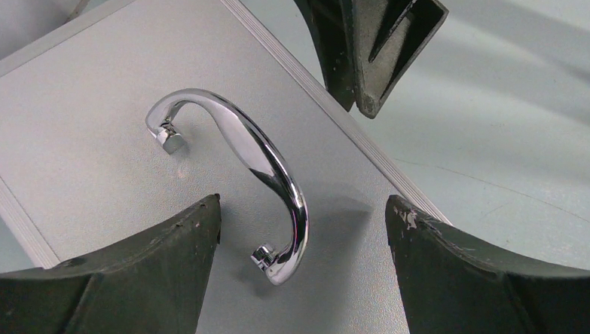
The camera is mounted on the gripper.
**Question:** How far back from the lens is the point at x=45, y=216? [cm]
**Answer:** ~15.0 cm

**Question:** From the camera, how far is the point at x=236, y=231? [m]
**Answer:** ~0.149 m

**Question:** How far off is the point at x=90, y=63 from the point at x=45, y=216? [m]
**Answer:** ~0.079 m

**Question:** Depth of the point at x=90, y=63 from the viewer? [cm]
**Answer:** ~17.0 cm

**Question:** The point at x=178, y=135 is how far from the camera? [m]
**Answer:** ~0.155 m

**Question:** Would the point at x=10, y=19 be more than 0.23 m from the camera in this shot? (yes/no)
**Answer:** Yes

